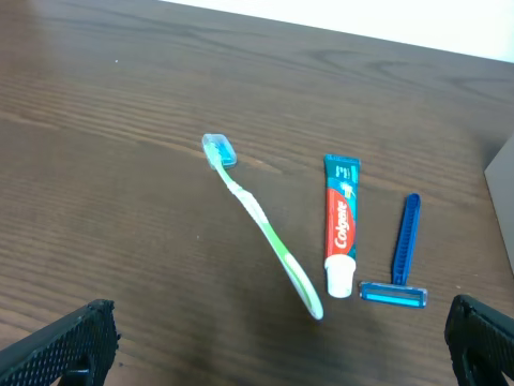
Which way is the blue plastic razor seen at (x=394, y=294) from the gripper, left or right?
right

Is the robot's tool lined up with the toothbrush seen at (x=218, y=149), allowing 30 mm of error?
no

On which side, left or right, of the fingers is the toothpaste tube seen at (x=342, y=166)?
right

